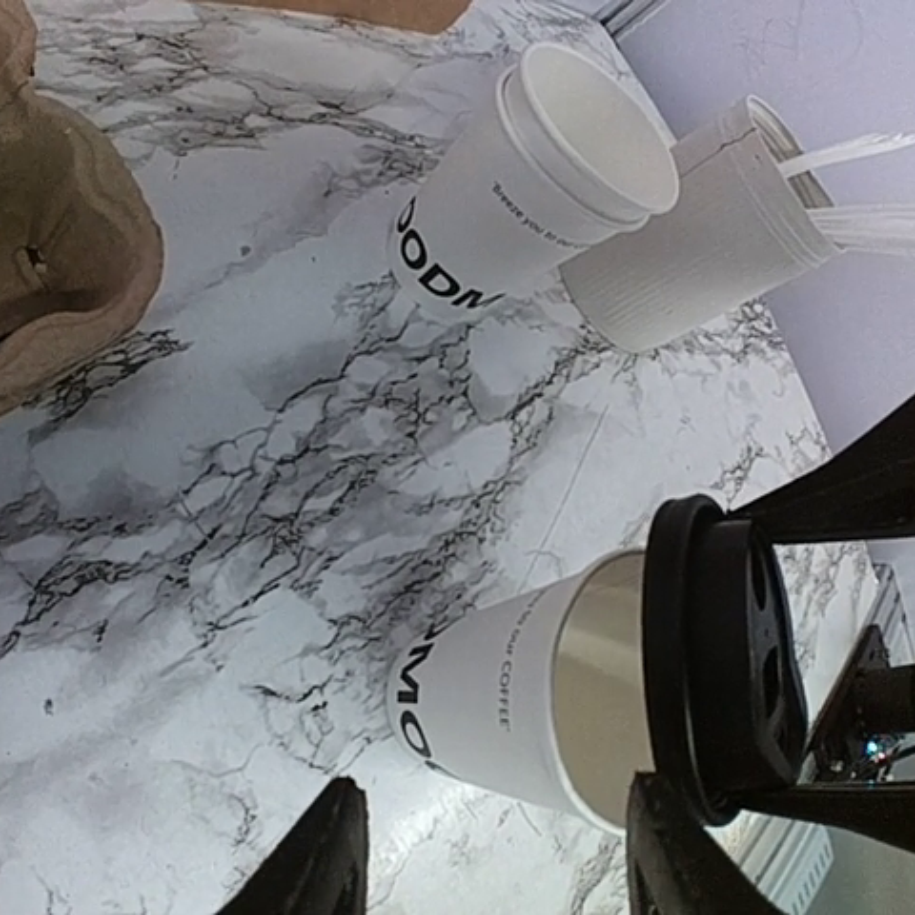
How should I move — left/right, up/down — so the gripper aims at the brown cup carrier at [14, 237]?
[A] right: 17.6 centimeters, up: 8.9 centimeters
[B] left: 17.6 centimeters, down: 8.9 centimeters
[C] left: 17.6 centimeters, up: 8.9 centimeters
[D] right: 17.6 centimeters, down: 8.9 centimeters
Answer:
[C]
Report the distance the brown cup carrier at [14, 237] lies ahead of the fingertips along the gripper's heading.
[A] 13.7 centimeters
[B] 3.0 centimeters
[C] 29.5 centimeters
[D] 6.4 centimeters
Answer:
[A]
